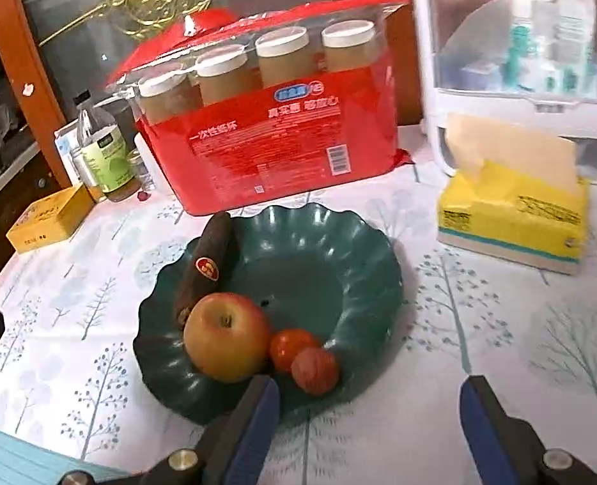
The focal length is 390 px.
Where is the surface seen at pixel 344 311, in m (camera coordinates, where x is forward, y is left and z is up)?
(0.314, -0.037, -0.056)

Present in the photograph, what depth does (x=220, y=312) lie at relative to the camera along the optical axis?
273 millimetres

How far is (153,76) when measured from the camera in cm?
38.0

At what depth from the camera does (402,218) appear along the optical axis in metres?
0.393

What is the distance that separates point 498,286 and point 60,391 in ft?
1.458

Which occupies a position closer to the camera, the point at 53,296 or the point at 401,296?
the point at 401,296

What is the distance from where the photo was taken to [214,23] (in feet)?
1.202

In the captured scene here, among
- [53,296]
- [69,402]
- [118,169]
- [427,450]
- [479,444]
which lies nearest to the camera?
[479,444]

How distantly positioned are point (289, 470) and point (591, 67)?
1.490ft

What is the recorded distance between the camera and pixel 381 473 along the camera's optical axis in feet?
0.689

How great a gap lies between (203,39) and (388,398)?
38.2 cm

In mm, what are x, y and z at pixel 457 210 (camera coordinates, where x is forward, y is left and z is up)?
(316, -136, 29)

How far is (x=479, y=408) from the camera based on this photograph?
8.9 cm

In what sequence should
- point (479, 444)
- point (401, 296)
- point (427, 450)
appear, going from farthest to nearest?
point (401, 296) > point (427, 450) > point (479, 444)

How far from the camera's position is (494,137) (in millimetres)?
317

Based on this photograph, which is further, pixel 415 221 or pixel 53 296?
pixel 53 296

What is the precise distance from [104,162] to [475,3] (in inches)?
22.48

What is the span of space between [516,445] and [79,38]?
2.615 feet

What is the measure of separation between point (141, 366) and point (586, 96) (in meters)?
0.485

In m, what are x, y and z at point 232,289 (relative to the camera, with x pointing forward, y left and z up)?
(0.371, 0.064, -0.044)

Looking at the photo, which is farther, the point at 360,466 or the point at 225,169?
the point at 225,169

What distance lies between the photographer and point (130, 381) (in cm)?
32.3

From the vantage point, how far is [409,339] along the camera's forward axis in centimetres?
28.2
